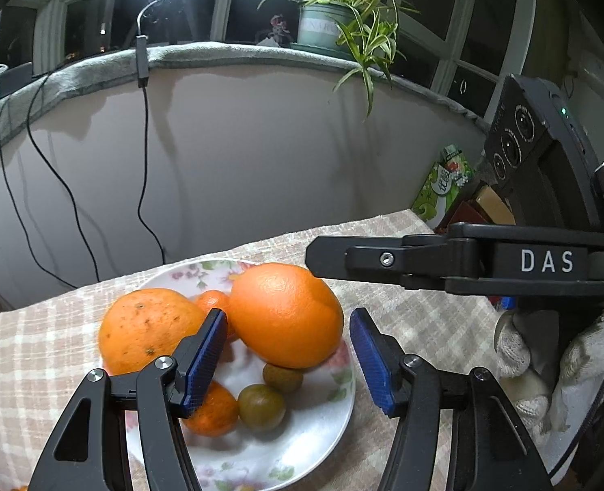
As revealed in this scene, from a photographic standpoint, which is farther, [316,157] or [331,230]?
[316,157]

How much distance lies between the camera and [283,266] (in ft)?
0.494

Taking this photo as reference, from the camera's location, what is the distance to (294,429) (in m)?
0.132

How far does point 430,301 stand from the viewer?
0.838 ft

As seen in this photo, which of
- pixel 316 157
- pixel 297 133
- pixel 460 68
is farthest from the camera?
pixel 460 68

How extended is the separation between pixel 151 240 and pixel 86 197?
14.6cm

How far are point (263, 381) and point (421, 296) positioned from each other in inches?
7.72

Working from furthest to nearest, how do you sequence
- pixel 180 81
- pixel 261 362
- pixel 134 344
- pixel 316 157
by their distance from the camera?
pixel 316 157, pixel 180 81, pixel 261 362, pixel 134 344

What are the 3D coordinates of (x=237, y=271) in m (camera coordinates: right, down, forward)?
(-0.052, 0.021, 0.197)

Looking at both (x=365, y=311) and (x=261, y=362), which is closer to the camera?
(x=365, y=311)

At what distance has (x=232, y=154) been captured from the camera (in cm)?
35.8

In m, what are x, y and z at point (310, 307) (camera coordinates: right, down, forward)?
(0.005, 0.034, 0.134)

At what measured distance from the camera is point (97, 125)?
209 millimetres

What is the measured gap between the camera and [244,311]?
134 mm

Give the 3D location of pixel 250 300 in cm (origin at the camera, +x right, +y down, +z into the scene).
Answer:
(-2.9, 3.1, 13.5)

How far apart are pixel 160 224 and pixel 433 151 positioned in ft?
2.320

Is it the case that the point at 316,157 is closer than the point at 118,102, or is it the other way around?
the point at 118,102

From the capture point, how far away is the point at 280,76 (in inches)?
11.76

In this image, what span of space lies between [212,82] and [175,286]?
10.26 inches

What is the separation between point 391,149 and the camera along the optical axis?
0.528 m

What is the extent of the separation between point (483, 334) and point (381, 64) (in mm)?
345

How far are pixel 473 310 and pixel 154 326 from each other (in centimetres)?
33.4

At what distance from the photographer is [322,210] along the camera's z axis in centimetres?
56.4
